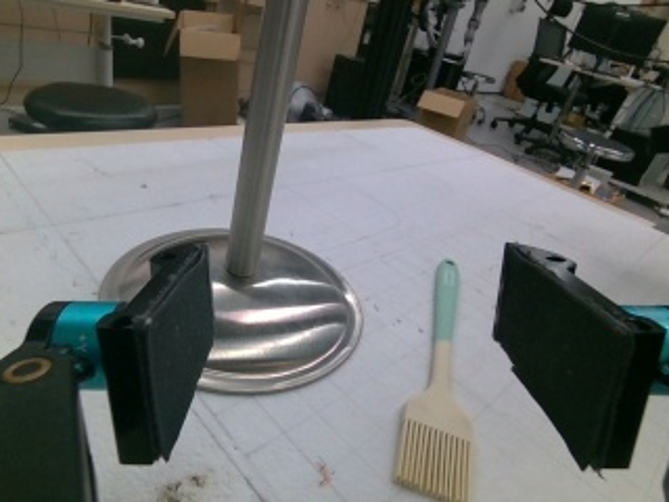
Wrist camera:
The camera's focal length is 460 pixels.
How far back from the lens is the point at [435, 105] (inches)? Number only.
117.8
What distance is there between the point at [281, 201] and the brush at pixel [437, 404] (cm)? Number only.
22.2
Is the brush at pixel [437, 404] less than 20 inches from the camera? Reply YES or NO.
YES
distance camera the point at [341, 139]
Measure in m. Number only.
0.596
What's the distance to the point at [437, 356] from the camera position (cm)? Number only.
25.9
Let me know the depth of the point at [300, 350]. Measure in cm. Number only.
23.1
